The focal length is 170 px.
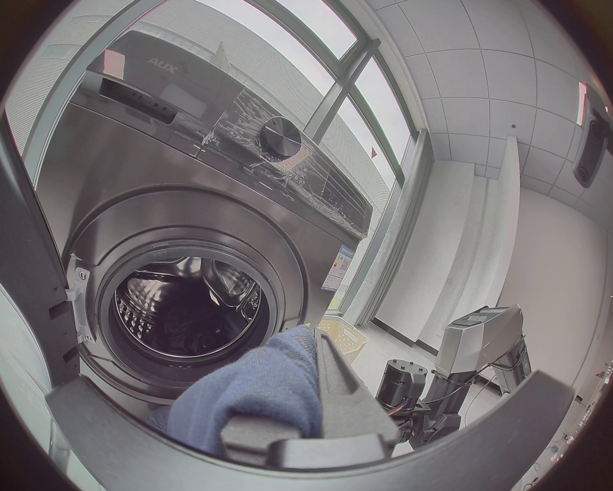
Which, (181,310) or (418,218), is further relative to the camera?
(418,218)

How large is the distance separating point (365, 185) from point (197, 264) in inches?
65.21

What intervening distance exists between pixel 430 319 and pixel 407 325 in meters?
0.375

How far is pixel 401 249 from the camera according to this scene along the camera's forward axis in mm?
2038

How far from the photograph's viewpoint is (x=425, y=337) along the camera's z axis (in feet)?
5.970

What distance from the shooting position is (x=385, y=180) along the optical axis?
1.831 meters

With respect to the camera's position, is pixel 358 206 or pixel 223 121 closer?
pixel 223 121

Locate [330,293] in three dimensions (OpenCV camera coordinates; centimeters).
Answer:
(5.8, 11.8, 39.0)

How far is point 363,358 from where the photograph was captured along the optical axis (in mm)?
1199

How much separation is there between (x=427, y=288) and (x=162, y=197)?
2.563 m

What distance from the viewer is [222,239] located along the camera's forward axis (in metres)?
0.216

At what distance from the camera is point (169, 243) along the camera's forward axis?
16.9 centimetres

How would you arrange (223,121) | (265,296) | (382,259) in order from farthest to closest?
(382,259) > (265,296) > (223,121)

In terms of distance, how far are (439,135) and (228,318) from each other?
3111mm

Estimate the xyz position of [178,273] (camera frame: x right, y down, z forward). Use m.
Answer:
(-0.383, 0.088, 0.420)

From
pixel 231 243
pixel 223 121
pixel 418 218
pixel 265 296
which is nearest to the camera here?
pixel 223 121

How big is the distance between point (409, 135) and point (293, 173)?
2752 millimetres

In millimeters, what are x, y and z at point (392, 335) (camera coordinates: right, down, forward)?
(1188, 1259, 1961)

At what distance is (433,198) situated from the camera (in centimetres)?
209.5

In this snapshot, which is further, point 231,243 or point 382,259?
point 382,259

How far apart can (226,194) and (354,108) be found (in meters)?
1.619

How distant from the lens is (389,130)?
5.173 ft

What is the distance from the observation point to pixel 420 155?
5.926 ft
